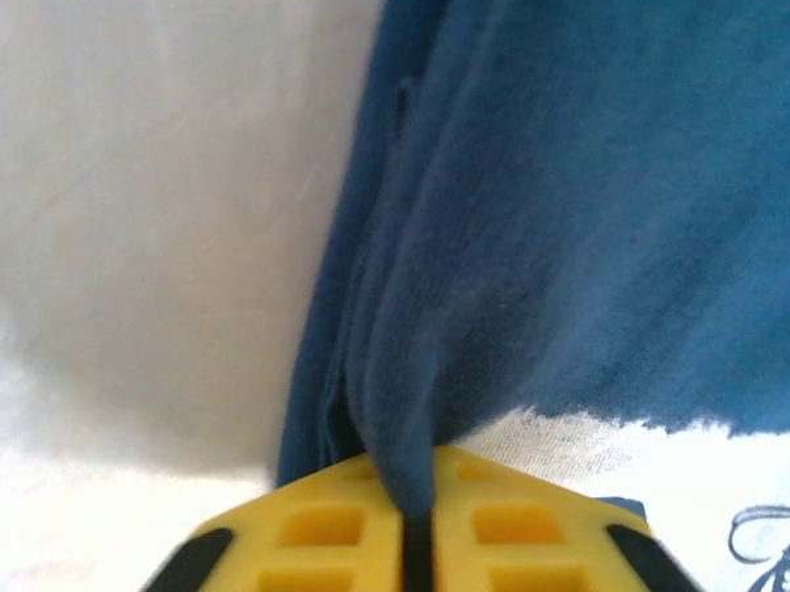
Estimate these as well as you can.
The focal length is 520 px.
Lateral offset direction of the cloth at 587,223 relative to the TCP: left or right?
[A] right [B] left
[A]
How deep is the cloth at 587,223 relative to the fingertips, in the gripper's pointing direction?
0.8cm
on the wrist cam picture how far up or down is the cloth at 587,223 from where the fingers aim
[A] 4.5cm up [B] 4.5cm down
[A]
